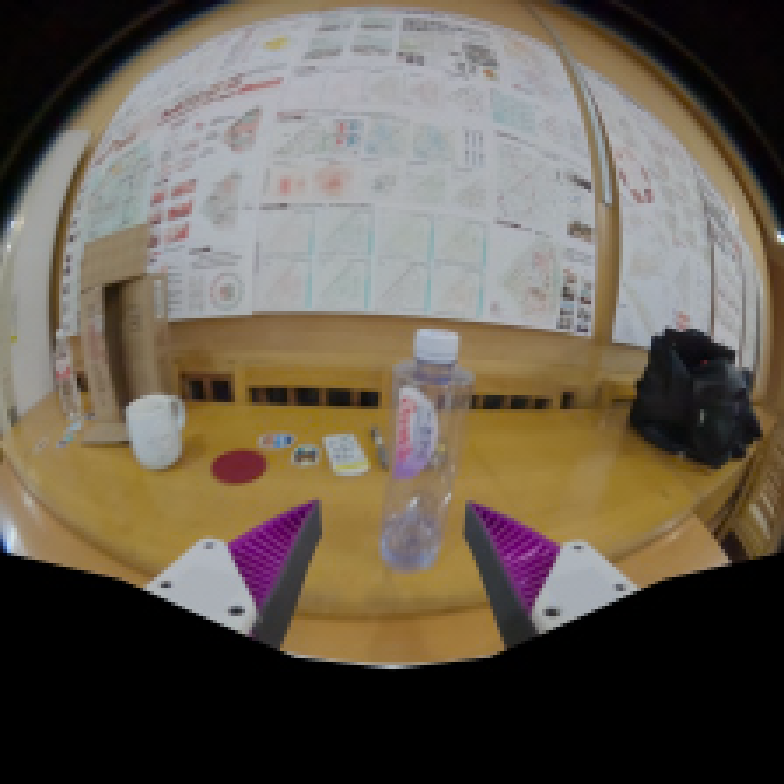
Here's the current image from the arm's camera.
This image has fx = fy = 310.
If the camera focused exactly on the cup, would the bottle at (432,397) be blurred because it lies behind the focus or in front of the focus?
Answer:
in front of the focus
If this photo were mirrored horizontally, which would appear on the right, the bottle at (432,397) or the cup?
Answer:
the cup
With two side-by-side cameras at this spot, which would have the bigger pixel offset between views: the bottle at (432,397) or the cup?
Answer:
the bottle
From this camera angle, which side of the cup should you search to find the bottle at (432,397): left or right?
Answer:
right
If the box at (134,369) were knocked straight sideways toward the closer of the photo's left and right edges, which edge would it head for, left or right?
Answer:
left
